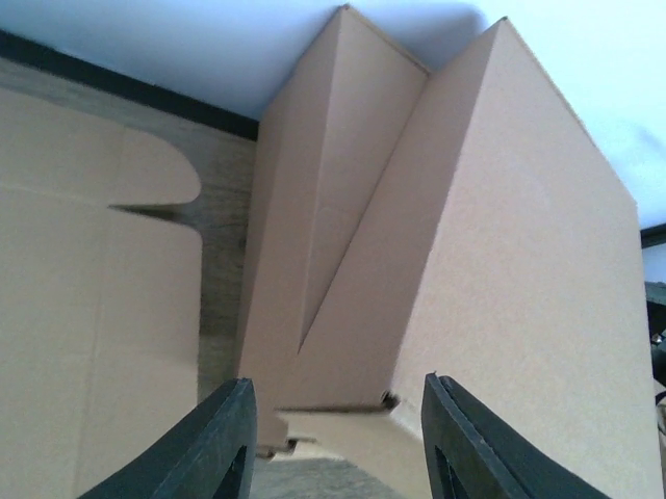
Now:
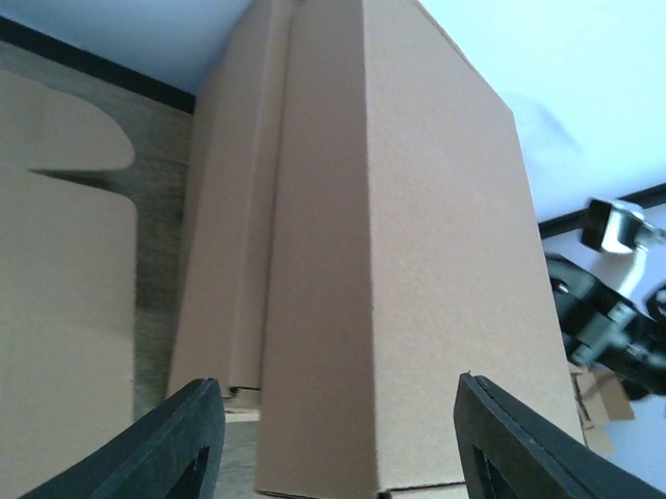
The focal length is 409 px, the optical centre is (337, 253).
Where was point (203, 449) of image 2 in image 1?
on the gripper
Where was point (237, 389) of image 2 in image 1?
[296, 441]
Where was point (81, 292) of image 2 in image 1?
[151, 322]
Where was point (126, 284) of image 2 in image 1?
[191, 314]
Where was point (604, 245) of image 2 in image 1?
out of view
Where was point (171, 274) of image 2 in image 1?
[233, 302]
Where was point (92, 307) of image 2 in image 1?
[160, 337]
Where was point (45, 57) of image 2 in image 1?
[123, 97]
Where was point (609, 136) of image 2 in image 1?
out of view
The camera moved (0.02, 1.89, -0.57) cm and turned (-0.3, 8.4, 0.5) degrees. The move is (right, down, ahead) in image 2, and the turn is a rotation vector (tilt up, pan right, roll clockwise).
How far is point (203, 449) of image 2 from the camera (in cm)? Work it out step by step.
Match in image 1: it moves with the camera, so can't triangulate
Depth by eye ~ 8.1 cm
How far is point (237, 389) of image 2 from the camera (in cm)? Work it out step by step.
Match in image 1: (296, 441)
Lens distortion: small
Corrected for the turn = (296, 441) rotated by (0.3, -8.4, -0.5) degrees = (236, 444)
Parallax in y = 444 - 389 = 55 px
Pixels from centre = 444 - 253 = 191 px
Depth = (focal length * move down - pixels from centre * move ahead) / parallax = (409 * 1.89 - 191 * (-0.57)) / 55 = (773.01 - (-108.87)) / 55 = 881.88 / 55 = 16.0 cm
